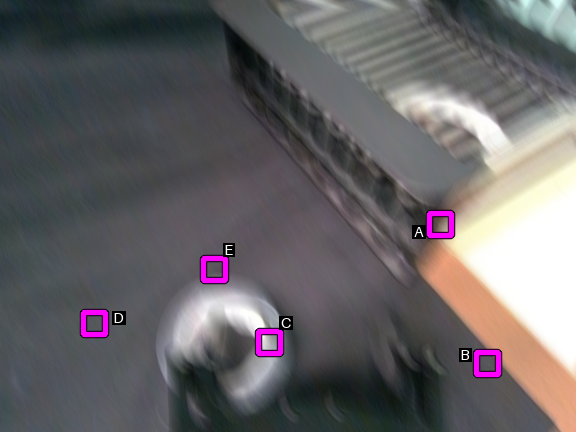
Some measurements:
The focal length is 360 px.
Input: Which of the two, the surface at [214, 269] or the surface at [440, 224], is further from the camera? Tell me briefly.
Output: The surface at [214, 269] is the more distant one.
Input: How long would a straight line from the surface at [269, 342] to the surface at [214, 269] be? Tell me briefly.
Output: Just about 2.6 inches.
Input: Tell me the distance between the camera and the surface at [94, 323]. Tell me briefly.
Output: I'd estimate 7.7 inches.
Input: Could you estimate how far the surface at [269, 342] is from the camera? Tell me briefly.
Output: I'd estimate 6.4 inches.
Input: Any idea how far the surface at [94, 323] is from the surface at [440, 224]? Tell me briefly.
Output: Just about 7.4 inches.
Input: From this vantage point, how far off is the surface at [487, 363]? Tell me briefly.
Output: Looks like 7.1 inches.
